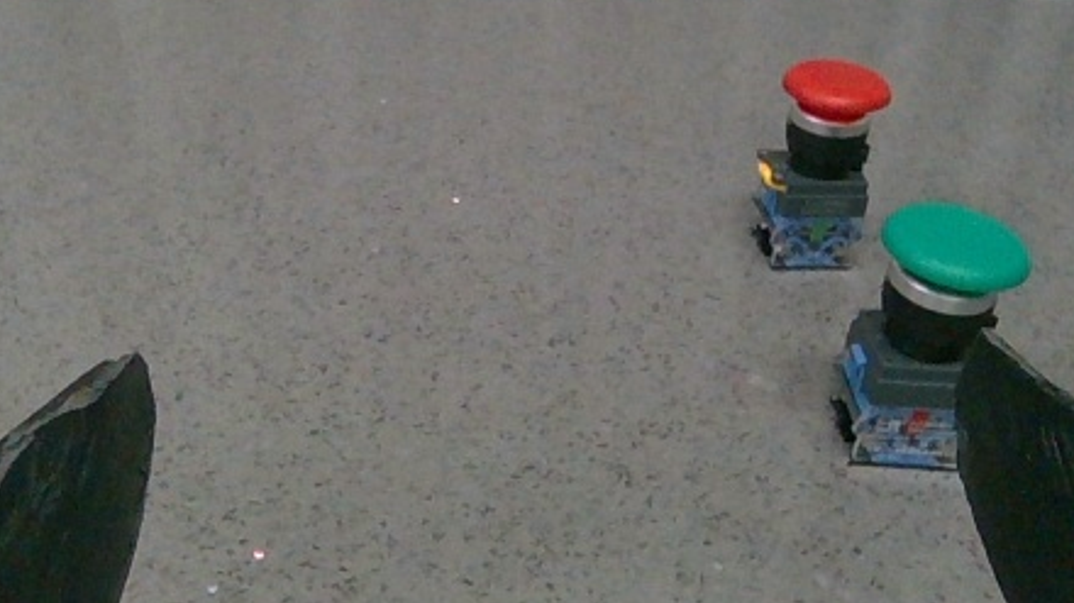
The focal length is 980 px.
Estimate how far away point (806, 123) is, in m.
0.355
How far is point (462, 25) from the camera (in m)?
0.609
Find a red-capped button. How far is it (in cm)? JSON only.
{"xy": [836, 91], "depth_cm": 34.9}
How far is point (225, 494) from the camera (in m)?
0.282
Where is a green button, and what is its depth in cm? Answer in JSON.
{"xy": [950, 245], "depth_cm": 26.5}
